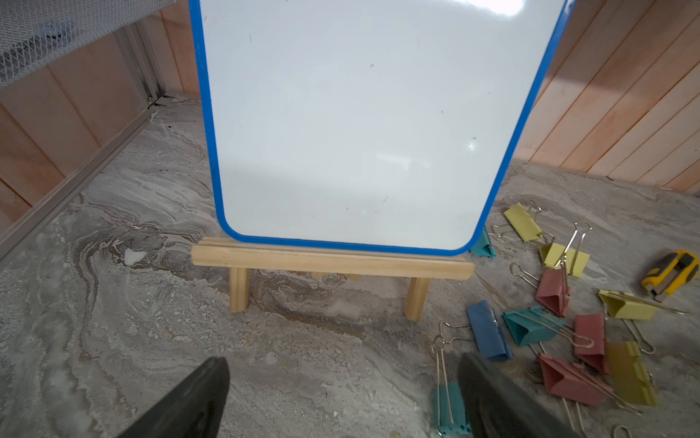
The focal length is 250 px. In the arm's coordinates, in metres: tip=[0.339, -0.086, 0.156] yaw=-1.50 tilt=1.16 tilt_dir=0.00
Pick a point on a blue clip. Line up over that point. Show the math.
Blue clip: pixel (489, 336)
Spot straight below the gripper: (317, 404)
Gap right in the picture ≈ 0.167 m
Gap up in the picture ≈ 0.053 m
Picture right, in the arm's axes = (cos(yaw), sin(yaw)) = (cos(-1.50), sin(-1.50)) = (0.071, -0.997)
Picture up, in the arm's axes = (-sin(yaw), cos(yaw)) = (0.997, 0.071)
Move = gap right * picture right + gap up * picture up = 0.167 * (0.071, -0.997) + 0.053 * (0.997, 0.071) = (0.065, -0.163) m
Target = tip + move = (0.339, -0.086) + (0.065, -0.163) = (0.404, -0.249) m
Length of the move = sqrt(0.065^2 + (-0.163)^2) = 0.175 m
Lined up to begin with (within 0.02 m)? 0.175 >= 0.02, so no
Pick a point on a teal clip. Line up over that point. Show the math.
Teal clip: pixel (448, 425)
Spot straight below the gripper: (317, 404)
Gap right in the picture ≈ 0.098 m
Gap up in the picture ≈ -0.014 m
Picture right, in the arm's axes = (cos(yaw), sin(yaw)) = (cos(-1.50), sin(-1.50)) = (0.071, -0.997)
Picture up, in the arm's axes = (-sin(yaw), cos(yaw)) = (0.997, 0.071)
Move = gap right * picture right + gap up * picture up = 0.098 * (0.071, -0.997) + (-0.014) * (0.997, 0.071) = (-0.007, -0.099) m
Target = tip + move = (0.339, -0.086) + (-0.007, -0.099) = (0.332, -0.185) m
Length of the move = sqrt((-0.007)^2 + (-0.099)^2) = 0.099 m
Lined up to begin with (within 0.02 m)? 0.099 >= 0.02, so no
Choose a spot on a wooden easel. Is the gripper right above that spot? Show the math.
Wooden easel: pixel (217, 251)
Spot straight below the gripper: (317, 404)
Gap right in the picture ≈ -0.084 m
Gap up in the picture ≈ 0.076 m
Picture right, in the arm's axes = (cos(yaw), sin(yaw)) = (cos(-1.50), sin(-1.50)) = (0.071, -0.997)
Picture up, in the arm's axes = (-sin(yaw), cos(yaw)) = (0.997, 0.071)
Move = gap right * picture right + gap up * picture up = -0.084 * (0.071, -0.997) + 0.076 * (0.997, 0.071) = (0.070, 0.089) m
Target = tip + move = (0.339, -0.086) + (0.070, 0.089) = (0.409, 0.003) m
Length of the move = sqrt(0.070^2 + 0.089^2) = 0.113 m
Lined up (within 0.02 m)? 0.113 >= 0.02, so no
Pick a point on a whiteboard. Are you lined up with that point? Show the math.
Whiteboard: pixel (368, 102)
Spot straight below the gripper: (317, 404)
Gap right in the picture ≈ 0.010 m
Gap up in the picture ≈ 0.132 m
Picture right, in the arm's axes = (cos(yaw), sin(yaw)) = (cos(-1.50), sin(-1.50)) = (0.071, -0.997)
Picture up, in the arm's axes = (-sin(yaw), cos(yaw)) = (0.997, 0.071)
Move = gap right * picture right + gap up * picture up = 0.010 * (0.071, -0.997) + 0.132 * (0.997, 0.071) = (0.132, -0.001) m
Target = tip + move = (0.339, -0.086) + (0.132, -0.001) = (0.471, -0.087) m
Length of the move = sqrt(0.132^2 + (-0.001)^2) = 0.132 m
Lined up (within 0.02 m)? 0.132 >= 0.02, so no
